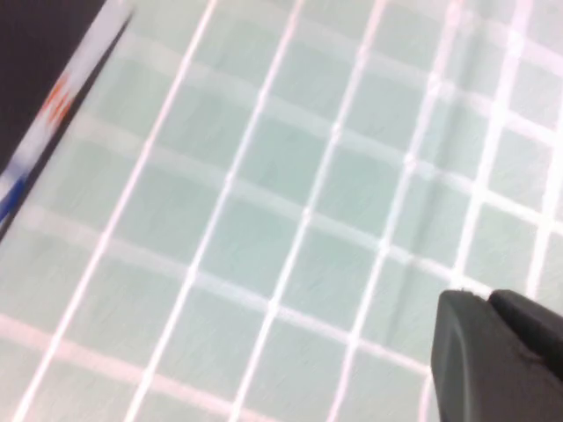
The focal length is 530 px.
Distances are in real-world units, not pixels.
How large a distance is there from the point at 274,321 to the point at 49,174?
113 mm

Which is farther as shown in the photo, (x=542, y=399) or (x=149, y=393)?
(x=149, y=393)

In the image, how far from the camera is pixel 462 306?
0.103m

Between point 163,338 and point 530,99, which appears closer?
point 163,338

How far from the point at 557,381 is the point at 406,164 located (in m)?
0.181

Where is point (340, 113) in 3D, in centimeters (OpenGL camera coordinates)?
(3.0, 4.9, -25.2)

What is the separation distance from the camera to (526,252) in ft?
0.831

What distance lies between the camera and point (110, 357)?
217 millimetres

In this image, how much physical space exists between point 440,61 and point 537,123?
0.058 metres

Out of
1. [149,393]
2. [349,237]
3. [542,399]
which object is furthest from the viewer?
[349,237]

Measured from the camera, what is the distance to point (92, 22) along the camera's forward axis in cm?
23.4

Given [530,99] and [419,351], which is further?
[530,99]

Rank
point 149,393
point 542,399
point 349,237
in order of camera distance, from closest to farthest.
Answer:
point 542,399 < point 149,393 < point 349,237

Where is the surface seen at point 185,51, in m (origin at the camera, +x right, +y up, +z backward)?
(-0.043, 0.076, -0.244)

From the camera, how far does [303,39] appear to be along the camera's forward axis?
0.256 metres

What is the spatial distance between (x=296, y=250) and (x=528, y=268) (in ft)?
0.365

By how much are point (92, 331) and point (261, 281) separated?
0.235ft

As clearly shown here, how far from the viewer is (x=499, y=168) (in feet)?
0.847

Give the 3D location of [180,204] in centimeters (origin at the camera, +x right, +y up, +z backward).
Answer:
(-4.2, 0.6, -23.1)

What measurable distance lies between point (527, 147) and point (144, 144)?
0.183 meters

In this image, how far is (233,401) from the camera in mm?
221

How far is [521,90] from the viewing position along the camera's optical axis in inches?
10.51

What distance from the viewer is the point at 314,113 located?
0.250m
